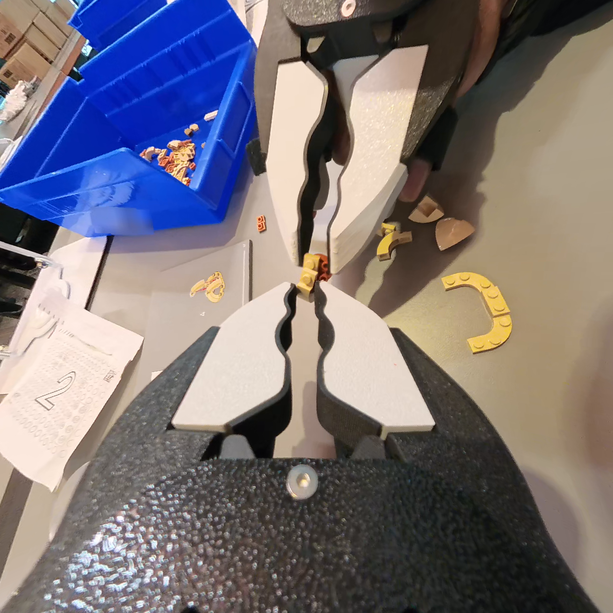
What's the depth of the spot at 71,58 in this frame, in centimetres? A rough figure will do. 155 centimetres
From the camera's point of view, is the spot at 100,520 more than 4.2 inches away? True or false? false
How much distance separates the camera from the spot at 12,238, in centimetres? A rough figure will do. 138 centimetres
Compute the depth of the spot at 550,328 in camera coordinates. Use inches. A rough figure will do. 5 inches
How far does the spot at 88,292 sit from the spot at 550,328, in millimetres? 458 millimetres
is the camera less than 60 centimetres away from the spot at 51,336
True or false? true
